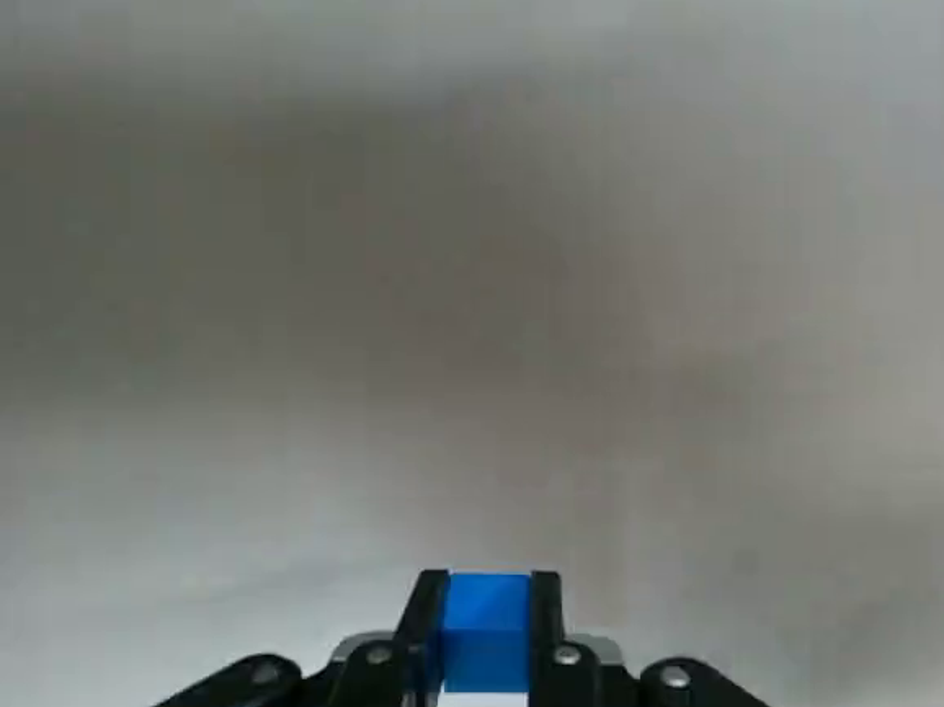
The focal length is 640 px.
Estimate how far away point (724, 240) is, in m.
0.179
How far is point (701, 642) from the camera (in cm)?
23.5
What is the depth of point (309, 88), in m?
0.152
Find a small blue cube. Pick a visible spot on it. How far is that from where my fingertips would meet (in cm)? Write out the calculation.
Where the fingertips would meet: pixel (491, 606), depth ≈ 15.6 cm
Small blue cube: pixel (487, 604), depth ≈ 13.8 cm
Ahead = object depth - fingertip depth = 13.8 - 15.6 = -1.8 cm
Right of the fingertips ≈ 0.0 cm
Down from the fingertips ≈ -0.6 cm
Total distance = √(ahead² + right² + down²) = √((-1.8)² + 0.0² + (-0.6)²) = 1.9 cm
